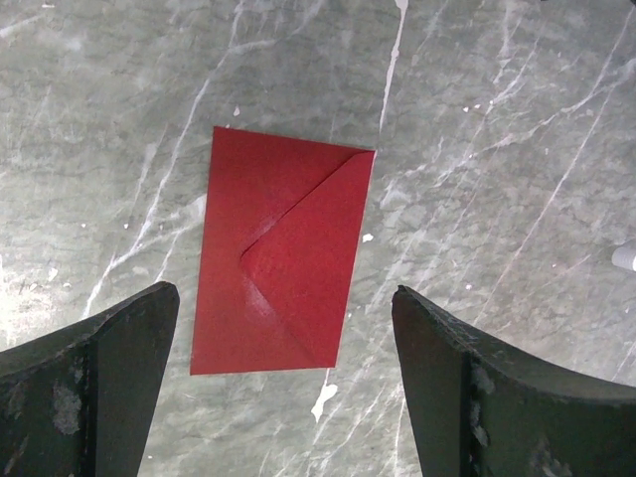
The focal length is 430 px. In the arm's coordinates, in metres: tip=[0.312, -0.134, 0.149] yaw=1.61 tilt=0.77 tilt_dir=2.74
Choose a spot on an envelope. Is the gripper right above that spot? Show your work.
Envelope: at (283, 219)
Going straight down, the gripper lands at: (210, 228)
Error right in the picture ≈ 0.048 m
Error up in the picture ≈ 0.004 m
Picture right, in the arm's axes = (cos(yaw), sin(yaw)) = (cos(1.61), sin(1.61)) = (-0.039, 0.999)
Picture up, in the arm's axes = (-sin(yaw), cos(yaw)) = (-0.999, -0.039)
Move = error right × picture right + error up × picture up = 0.048 × (-0.039, 0.999) + 0.004 × (-0.999, -0.039) = (-0.006, 0.048) m
Target = tip + move = (0.312, -0.134) + (-0.006, 0.048) = (0.306, -0.086) m
Distance to move = √((-0.006)² + 0.048²) = 0.048 m
Lined up (within 0.02 m)? 0.048 ≥ 0.02, so no
